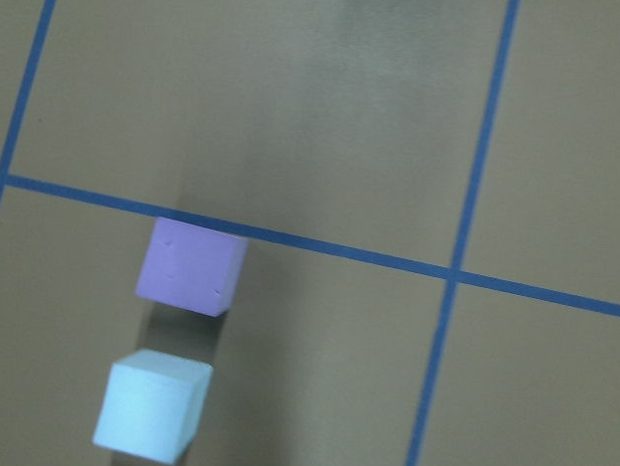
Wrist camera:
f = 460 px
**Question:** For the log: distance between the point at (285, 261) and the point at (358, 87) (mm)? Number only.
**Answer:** 158

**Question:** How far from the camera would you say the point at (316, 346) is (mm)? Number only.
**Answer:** 370

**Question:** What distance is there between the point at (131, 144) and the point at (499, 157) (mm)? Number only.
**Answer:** 308

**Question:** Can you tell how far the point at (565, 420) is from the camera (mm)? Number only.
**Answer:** 364

